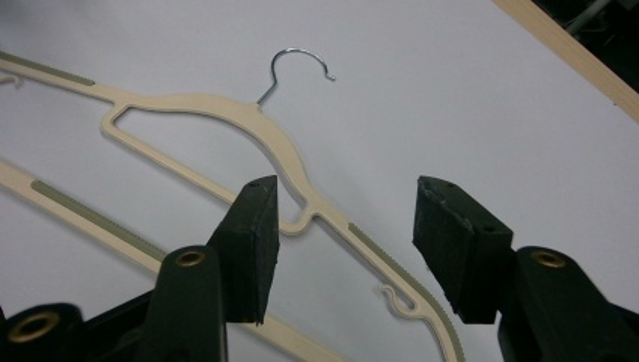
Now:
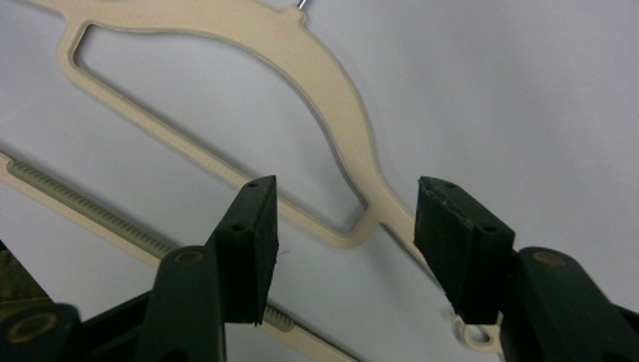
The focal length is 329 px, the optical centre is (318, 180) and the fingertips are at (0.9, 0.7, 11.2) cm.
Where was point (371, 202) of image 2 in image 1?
[308, 200]
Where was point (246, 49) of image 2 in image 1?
[227, 120]
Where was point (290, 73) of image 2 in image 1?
[253, 131]
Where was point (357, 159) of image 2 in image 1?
[295, 174]
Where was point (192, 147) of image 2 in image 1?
[186, 172]
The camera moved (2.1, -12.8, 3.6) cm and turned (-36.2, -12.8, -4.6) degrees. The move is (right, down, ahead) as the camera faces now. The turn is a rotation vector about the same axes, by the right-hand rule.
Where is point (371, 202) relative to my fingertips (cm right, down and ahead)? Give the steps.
In image 1: (308, 200)
Lens distortion: small
With the camera's turn undone = (308, 200) rotated by (36.2, 12.8, 4.6) degrees = (398, -32)
Parallax in y = -32 − 202 = -234 px
Pixels from centre = -32 − 180 = -212 px
Depth = (focal length × move down − pixels from centre × move ahead) ÷ parallax = (329 × (-12.8) − (-212) × 3.6) ÷ (-234) = (-4211.2 − (-763.2)) ÷ (-234) = -3448 ÷ (-234) = 14.7 cm
Right of the camera = (x − centre x) × depth ÷ focal length = (371 − 318) × 14.7 ÷ 329 = 2.4 cm
Down from the camera = (y − centre y) × depth ÷ focal length = (202 − 180) × 14.7 ÷ 329 = 1.0 cm
From the fingertips = (right, down, depth) − fingertips = (2.4, 1.0, 14.7) − (0.9, 0.7, 11.2) = (1.5, 0.3, 3.5) cm
Would closing now pinch that exact spot? no
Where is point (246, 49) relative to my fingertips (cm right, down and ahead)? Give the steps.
In image 1: (227, 120)
Lens distortion: small
With the camera's turn undone = (227, 120) rotated by (36.2, 12.8, 4.6) degrees = (301, -165)
Parallax in y = -165 − 49 = -214 px
Pixels from centre = -165 − 180 = -345 px
Depth = (focal length × move down − pixels from centre × move ahead) ÷ parallax = (329 × (-12.8) − (-345) × 3.6) ÷ (-214) = (-4211.2 − (-1242)) ÷ (-214) = -2969.2 ÷ (-214) = 13.9 cm
Right of the camera = (x − centre x) × depth ÷ focal length = (246 − 318) × 13.9 ÷ 329 = -3.0 cm
Down from the camera = (y − centre y) × depth ÷ focal length = (49 − 180) × 13.9 ÷ 329 = -5.5 cm
From the fingertips = (right, down, depth) − fingertips = (-3.0, -5.5, 13.9) − (0.9, 0.7, 11.2) = (-3.9, -6.2, 2.7) cm
Would closing now pinch that exact spot? no
